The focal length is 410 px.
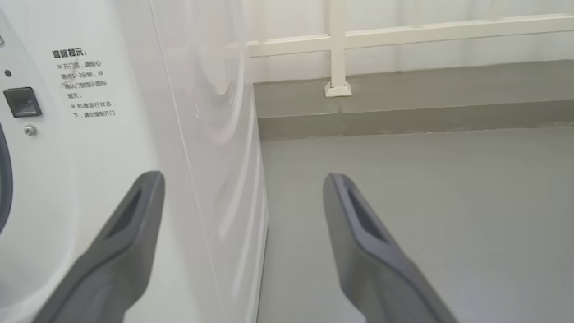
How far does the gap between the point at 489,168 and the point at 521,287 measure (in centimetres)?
30.0

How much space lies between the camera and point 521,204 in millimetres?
794

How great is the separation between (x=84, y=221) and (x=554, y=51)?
1.21 meters

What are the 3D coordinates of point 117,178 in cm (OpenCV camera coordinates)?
(-11.4, 1.2, 26.4)

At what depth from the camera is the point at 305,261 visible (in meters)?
0.73

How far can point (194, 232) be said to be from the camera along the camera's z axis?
1.081 ft

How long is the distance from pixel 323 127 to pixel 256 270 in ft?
1.63

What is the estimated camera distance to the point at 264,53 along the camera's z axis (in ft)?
3.25

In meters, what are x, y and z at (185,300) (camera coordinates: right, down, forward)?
(-0.081, 0.111, 0.327)

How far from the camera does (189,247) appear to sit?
1.038 ft

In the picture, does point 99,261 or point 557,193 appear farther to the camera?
point 557,193

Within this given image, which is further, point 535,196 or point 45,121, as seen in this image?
point 535,196

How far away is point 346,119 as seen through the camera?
40.44 inches

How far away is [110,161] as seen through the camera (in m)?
0.26

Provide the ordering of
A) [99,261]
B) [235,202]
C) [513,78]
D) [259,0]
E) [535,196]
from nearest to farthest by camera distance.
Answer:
1. [99,261]
2. [235,202]
3. [535,196]
4. [259,0]
5. [513,78]

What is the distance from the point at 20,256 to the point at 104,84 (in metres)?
0.22

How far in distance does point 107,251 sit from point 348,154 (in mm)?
926

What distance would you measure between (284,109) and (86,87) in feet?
2.77

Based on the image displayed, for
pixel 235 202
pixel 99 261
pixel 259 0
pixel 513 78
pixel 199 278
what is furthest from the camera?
pixel 513 78

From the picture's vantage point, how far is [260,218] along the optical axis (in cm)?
71.0

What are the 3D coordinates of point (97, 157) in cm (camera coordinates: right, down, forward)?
(-12.5, -0.2, 25.5)

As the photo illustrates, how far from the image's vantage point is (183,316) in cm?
33.9

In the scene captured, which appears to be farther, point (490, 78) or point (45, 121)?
point (490, 78)
